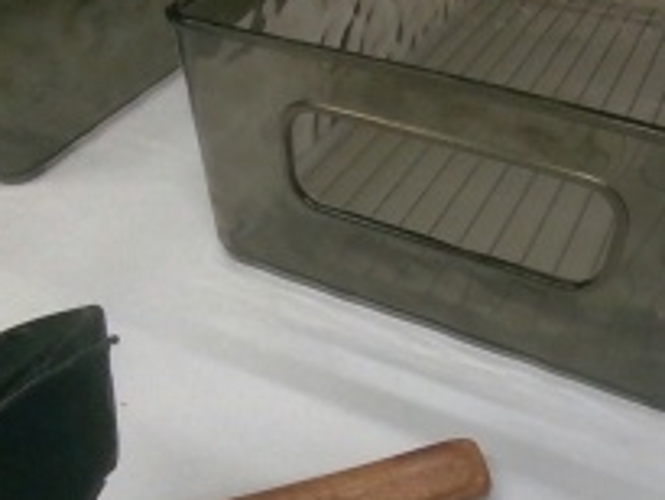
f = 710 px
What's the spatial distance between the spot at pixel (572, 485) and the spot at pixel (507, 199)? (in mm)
106 millimeters.
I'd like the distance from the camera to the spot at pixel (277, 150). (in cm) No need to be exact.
19 centimeters.
